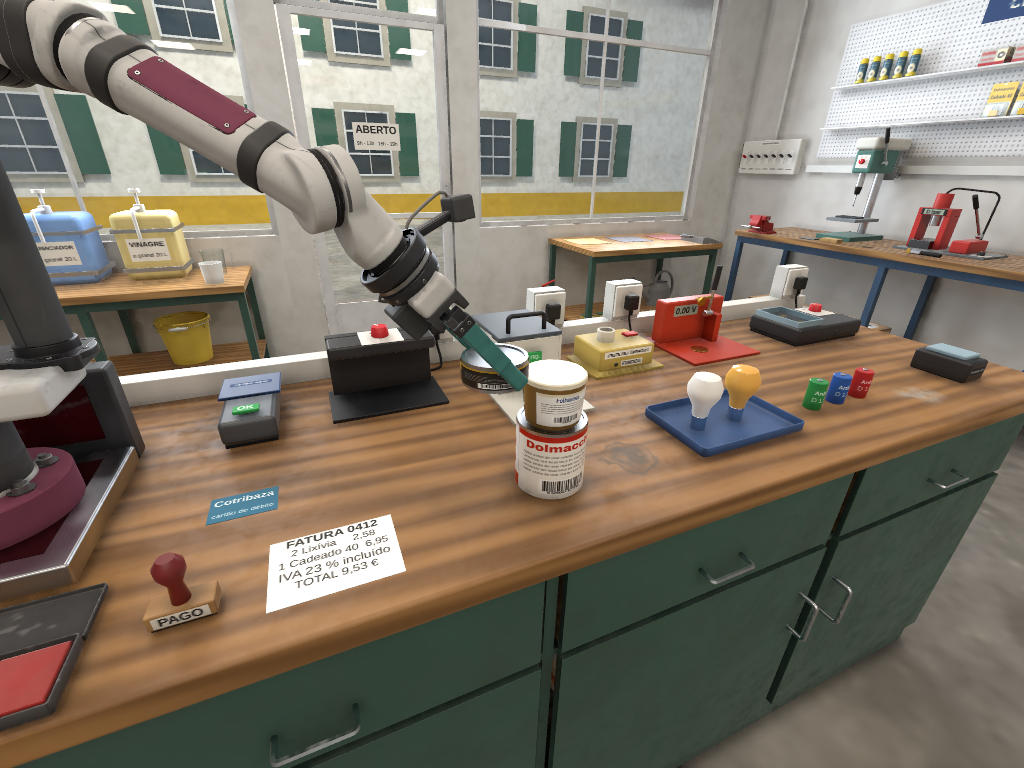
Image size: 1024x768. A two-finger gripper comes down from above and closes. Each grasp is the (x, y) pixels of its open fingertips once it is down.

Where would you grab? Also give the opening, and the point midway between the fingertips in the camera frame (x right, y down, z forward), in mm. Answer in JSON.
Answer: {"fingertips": [[147, 588], [199, 572]], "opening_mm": 44, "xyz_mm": [-342, 199, 465]}

